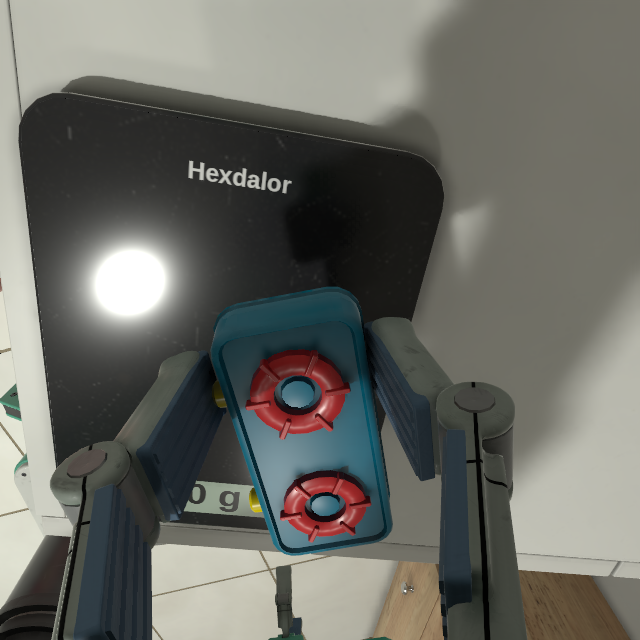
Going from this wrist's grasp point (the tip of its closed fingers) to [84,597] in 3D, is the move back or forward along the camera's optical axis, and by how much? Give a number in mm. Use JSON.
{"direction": "back", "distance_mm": 60}

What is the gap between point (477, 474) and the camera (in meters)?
0.07

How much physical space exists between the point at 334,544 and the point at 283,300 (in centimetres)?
8.8

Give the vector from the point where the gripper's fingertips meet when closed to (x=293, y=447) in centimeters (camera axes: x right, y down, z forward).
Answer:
(0.0, 2.0, 0.8)

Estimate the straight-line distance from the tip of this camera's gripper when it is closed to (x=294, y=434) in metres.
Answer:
0.02

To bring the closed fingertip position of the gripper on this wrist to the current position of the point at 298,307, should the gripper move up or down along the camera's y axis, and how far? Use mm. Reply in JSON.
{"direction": "up", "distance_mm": 22}

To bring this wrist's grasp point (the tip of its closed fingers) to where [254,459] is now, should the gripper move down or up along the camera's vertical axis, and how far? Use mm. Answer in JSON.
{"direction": "down", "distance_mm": 24}

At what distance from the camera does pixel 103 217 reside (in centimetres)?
18.2

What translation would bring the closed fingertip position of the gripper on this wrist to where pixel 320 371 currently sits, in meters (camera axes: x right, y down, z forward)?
(0.008, -0.005, -0.007)

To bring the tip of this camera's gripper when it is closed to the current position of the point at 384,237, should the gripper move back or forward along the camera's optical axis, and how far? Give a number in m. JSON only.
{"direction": "forward", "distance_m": 0.065}

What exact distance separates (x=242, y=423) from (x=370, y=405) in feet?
0.12

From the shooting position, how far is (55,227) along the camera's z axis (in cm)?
18.3

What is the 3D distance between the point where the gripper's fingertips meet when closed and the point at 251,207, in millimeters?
89

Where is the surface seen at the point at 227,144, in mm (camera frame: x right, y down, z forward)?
(-36, -68, 172)

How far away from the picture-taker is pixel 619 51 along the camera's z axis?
18.0cm

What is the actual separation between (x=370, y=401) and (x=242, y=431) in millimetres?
38

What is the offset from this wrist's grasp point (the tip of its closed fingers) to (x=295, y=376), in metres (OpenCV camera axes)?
(0.001, -0.003, -0.002)

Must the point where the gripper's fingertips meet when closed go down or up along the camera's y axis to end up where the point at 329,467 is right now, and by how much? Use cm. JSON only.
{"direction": "down", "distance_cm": 2.7}

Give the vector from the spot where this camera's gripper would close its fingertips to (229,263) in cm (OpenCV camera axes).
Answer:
(-3.1, -4.3, 6.7)

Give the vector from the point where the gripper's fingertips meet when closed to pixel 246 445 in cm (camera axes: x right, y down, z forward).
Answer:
(-1.4, 1.8, 0.6)
